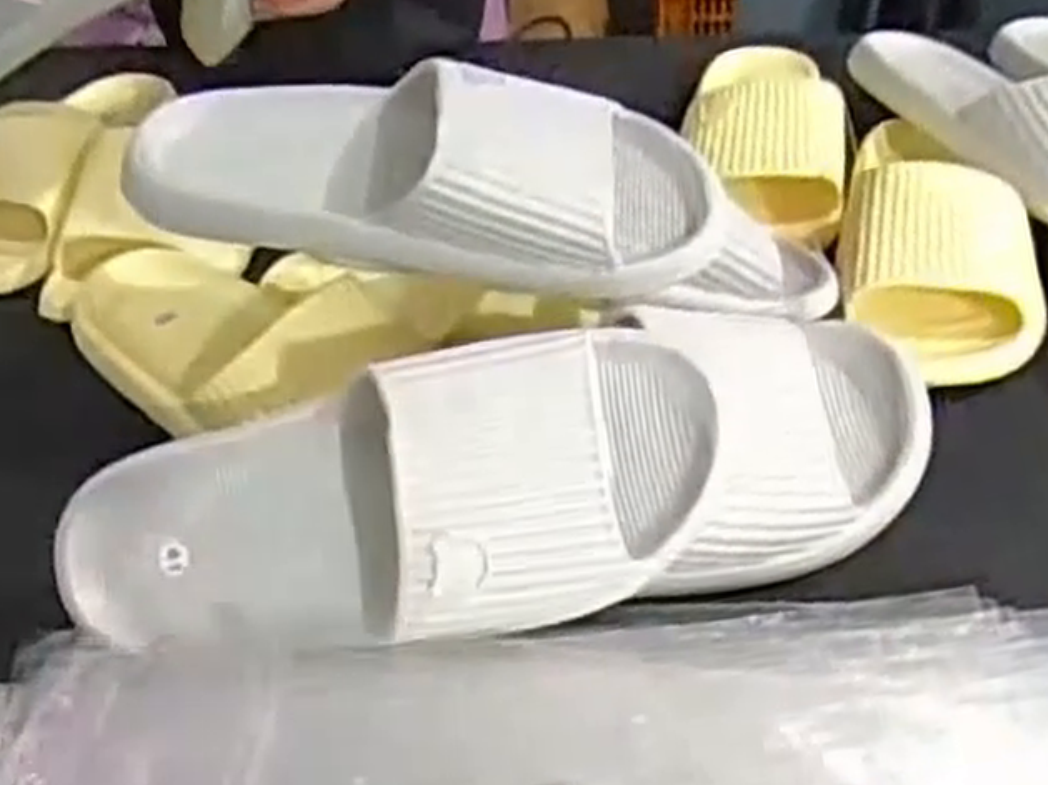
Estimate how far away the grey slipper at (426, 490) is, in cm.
49.5
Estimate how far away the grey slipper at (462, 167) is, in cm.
58.6
